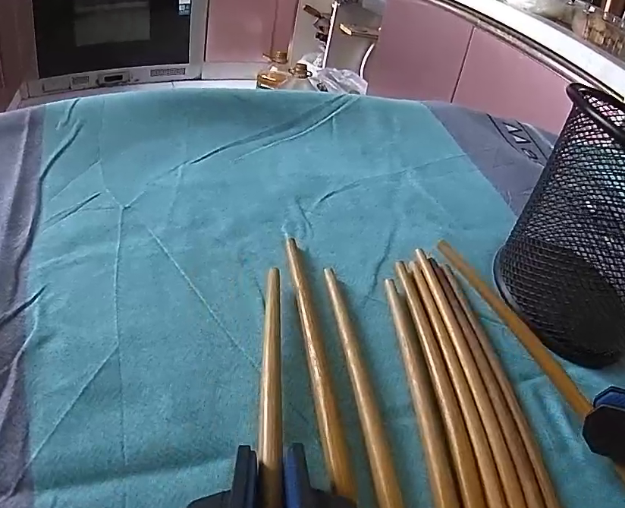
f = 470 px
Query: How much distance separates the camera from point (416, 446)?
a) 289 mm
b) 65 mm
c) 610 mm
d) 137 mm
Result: d)
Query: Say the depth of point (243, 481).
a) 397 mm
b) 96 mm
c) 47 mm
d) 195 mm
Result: b)
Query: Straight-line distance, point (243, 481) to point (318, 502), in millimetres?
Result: 18 mm
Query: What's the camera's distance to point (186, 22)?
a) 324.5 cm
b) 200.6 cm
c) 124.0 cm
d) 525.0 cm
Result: b)
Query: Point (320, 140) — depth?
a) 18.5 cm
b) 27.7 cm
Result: b)
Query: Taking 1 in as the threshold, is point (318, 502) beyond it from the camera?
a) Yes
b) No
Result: a)
